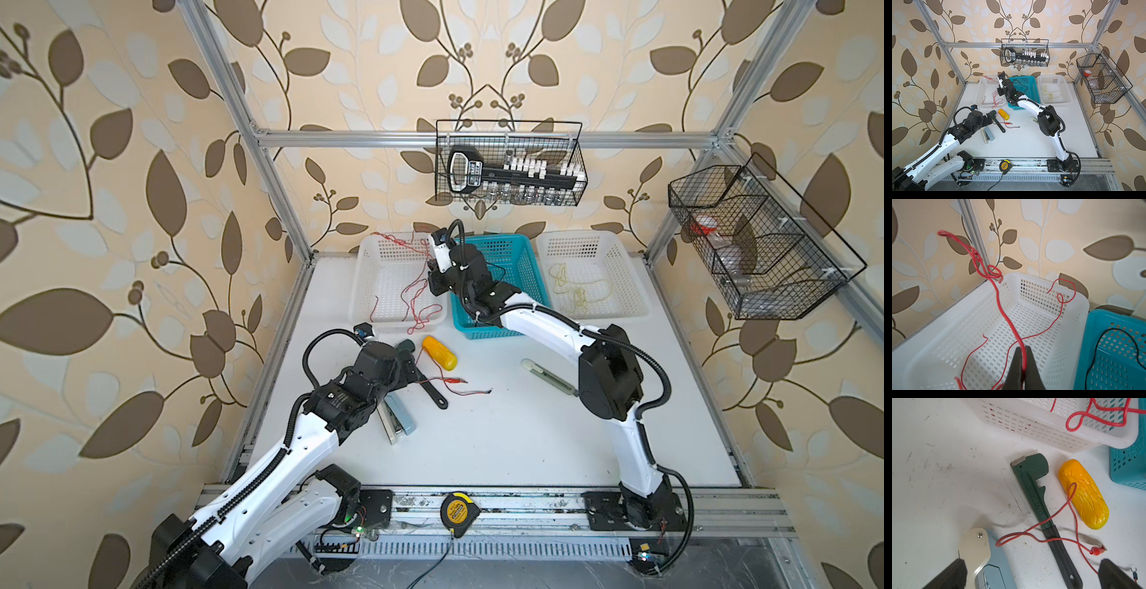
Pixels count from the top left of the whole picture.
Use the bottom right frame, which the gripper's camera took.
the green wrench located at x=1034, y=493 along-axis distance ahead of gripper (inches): 5.5
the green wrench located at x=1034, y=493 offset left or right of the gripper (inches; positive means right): +0.2
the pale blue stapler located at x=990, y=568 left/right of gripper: left
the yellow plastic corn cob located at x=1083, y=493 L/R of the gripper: right
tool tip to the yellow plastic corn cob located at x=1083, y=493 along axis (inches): 5.2
